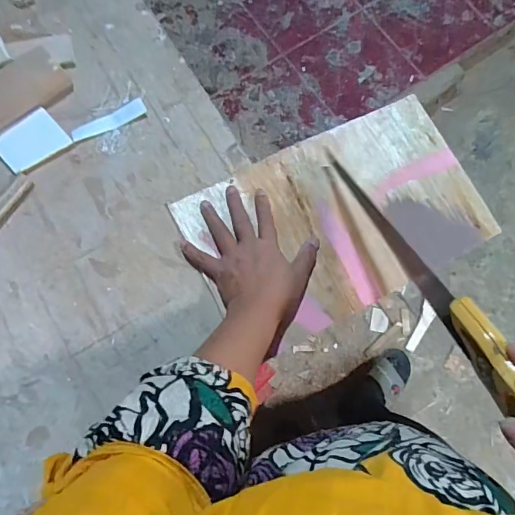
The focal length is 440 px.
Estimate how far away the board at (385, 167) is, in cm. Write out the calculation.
Endpoints: (186, 240), (431, 119)
Actual size ≈ 34.3 cm
Size in pixels = √((431 - 186)² + (240 - 119)²) = 273 px
Distance = focal length · actual size / size in pixels = 440 · 34.3 / 273 = 55.3 cm
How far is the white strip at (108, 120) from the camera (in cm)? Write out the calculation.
Endpoints: (72, 140), (144, 105)
Actual size ≈ 10.1 cm
Size in pixels = √((144 - 72)² + (140 - 105)²) = 80 px
Distance = focal length · actual size / size in pixels = 440 · 10.1 / 80 = 55.5 cm
